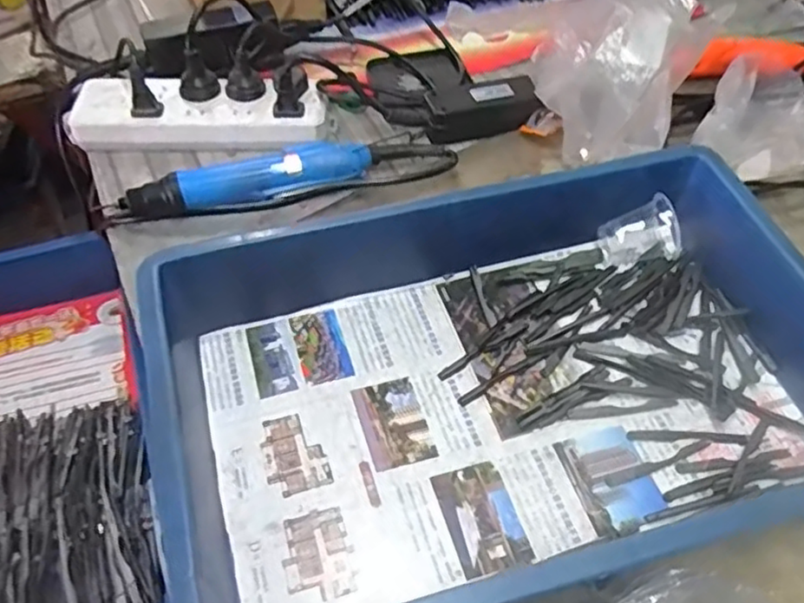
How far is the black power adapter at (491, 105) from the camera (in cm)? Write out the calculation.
Opposite edges: (430, 119), (540, 101)
Physical size across the line of sight ≈ 10.6 cm
Size in pixels = √((540 − 430)² + (119 − 101)²) = 111 px
Focal length ≈ 660 px
Distance from the camera = focal length × physical size / size in pixels = 660 × 10.6 / 111 = 63.0 cm
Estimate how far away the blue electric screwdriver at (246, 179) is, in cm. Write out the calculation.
Opposite edges: (121, 207), (371, 155)
Physical size across the line of sight ≈ 21.7 cm
Size in pixels = √((371 − 121)² + (207 − 155)²) = 255 px
Distance from the camera = focal length × physical size / size in pixels = 660 × 21.7 / 255 = 56.2 cm
